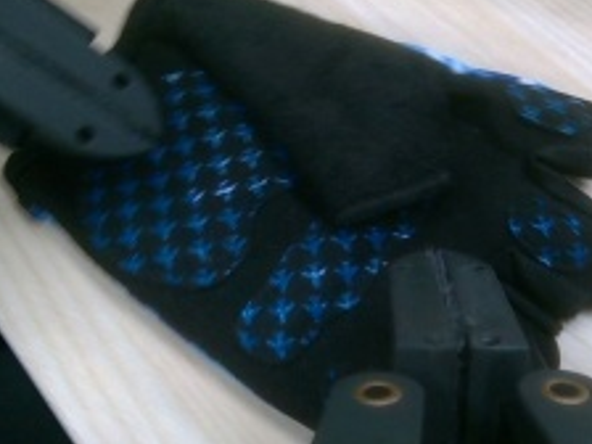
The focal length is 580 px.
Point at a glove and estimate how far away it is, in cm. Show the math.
Pixel: (352, 151)
Endpoints: (214, 355), (451, 61)
Size in the image = √((451 − 214)² + (355 − 61)²) = 378 px
Physical size ≈ 8.2 cm
Distance from the camera = focal length × physical size / size in the image = 580 × 8.2 / 378 = 12.6 cm
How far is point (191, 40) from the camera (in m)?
0.132
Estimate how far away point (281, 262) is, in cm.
11.4
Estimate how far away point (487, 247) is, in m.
0.103
